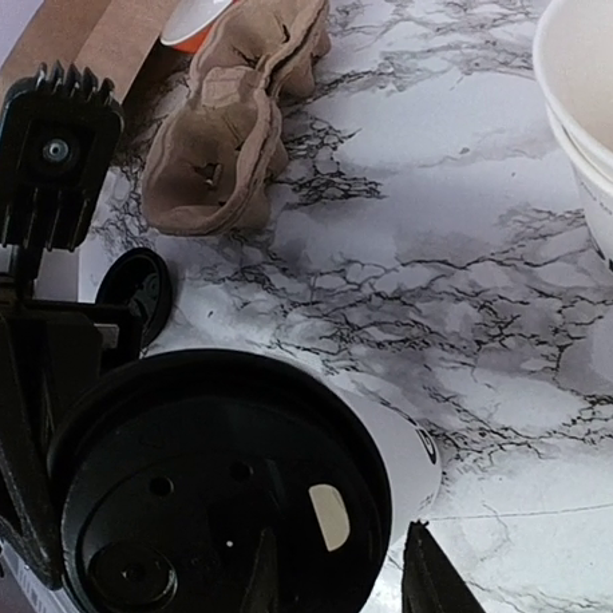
Prompt: For alignment with the brown cup carrier, is a rightward move of the end effector required?
[A] Yes [B] No
Response: [B] No

Prompt: How far above or below the gripper's pointing line does the paper bag at column 109, row 36 sit in the in-hand camera?
[A] 6.8 inches up [B] 6.8 inches down
Response: [A] 6.8 inches up

Prompt: How far does the hand have to reach forward to get level with the brown cup carrier?
[A] 21.7 inches [B] 11.1 inches [C] 2.9 inches [D] 5.7 inches
Response: [B] 11.1 inches

Prompt: What lateral correction lines the TCP up with the paper bag at column 109, row 36?
[A] 8.1 inches to the left [B] 8.1 inches to the right
Response: [A] 8.1 inches to the left

Prompt: Find the distance between the paper bag at column 109, row 36 and the camera.
[A] 13.3 inches [B] 25.5 inches
Response: [A] 13.3 inches

